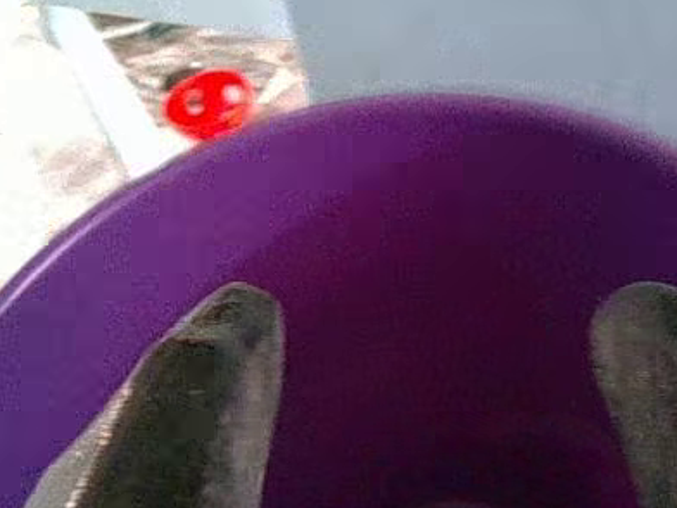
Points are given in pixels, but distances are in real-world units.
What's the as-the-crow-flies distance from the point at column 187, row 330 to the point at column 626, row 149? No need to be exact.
That's roughly 0.18 m.

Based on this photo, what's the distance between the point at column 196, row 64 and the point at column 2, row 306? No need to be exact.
I'd say 1.25 m.

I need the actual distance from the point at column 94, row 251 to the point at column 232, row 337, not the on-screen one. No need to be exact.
0.19 m or so.

